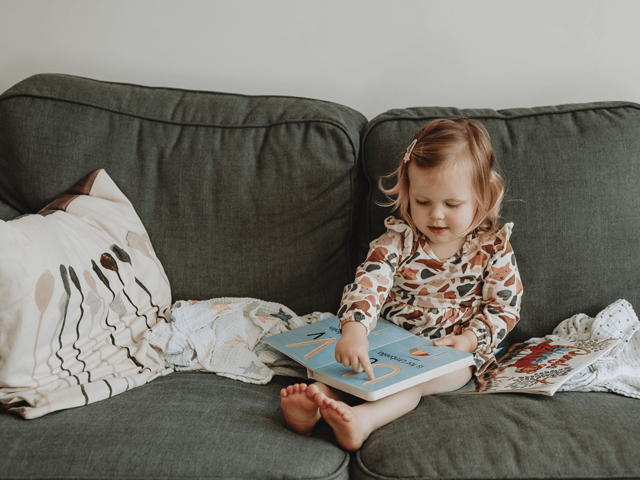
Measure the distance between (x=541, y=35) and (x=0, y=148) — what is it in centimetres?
137

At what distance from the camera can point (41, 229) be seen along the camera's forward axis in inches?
54.0

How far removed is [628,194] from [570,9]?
0.58m

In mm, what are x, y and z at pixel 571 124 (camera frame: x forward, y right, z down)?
(1533, 577, -266)

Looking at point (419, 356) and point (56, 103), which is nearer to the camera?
point (419, 356)

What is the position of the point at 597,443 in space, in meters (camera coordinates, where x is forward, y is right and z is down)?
(1.09, 0.46, 0.33)

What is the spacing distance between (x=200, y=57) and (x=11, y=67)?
0.52 metres

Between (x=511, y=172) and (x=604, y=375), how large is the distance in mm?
485

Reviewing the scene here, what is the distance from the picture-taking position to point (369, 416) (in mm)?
1200

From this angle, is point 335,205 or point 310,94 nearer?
point 335,205

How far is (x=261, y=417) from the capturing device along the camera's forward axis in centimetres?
125

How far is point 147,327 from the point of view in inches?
59.8

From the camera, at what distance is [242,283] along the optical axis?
63.2 inches

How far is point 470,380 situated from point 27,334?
0.86 metres

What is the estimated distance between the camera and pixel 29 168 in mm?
1653

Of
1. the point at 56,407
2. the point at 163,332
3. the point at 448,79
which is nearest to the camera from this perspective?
the point at 56,407

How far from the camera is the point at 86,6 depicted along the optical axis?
1.90 m

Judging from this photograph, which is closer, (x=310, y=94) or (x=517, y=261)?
(x=517, y=261)

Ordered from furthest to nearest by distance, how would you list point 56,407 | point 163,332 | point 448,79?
point 448,79 > point 163,332 > point 56,407

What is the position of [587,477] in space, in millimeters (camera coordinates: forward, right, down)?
(1040, 419, 372)

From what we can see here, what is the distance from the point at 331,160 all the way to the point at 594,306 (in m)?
0.68

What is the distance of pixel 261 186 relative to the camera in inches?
62.6

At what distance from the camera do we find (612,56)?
1.78 m
